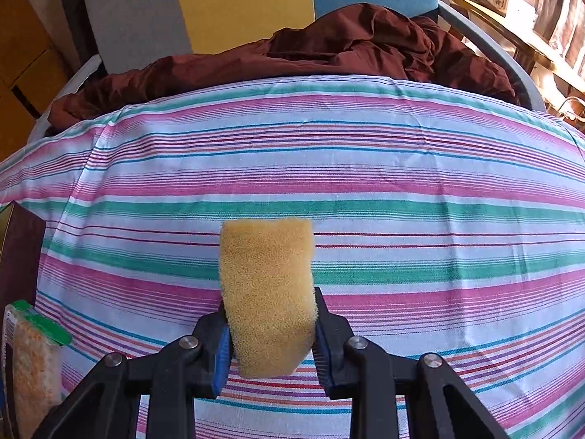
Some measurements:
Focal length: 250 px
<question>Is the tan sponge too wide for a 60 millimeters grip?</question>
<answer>no</answer>
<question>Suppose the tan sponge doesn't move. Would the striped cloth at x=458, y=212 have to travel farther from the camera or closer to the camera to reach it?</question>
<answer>closer</answer>
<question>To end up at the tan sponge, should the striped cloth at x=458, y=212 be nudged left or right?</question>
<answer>left</answer>
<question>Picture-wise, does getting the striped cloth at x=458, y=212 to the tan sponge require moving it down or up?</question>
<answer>down</answer>
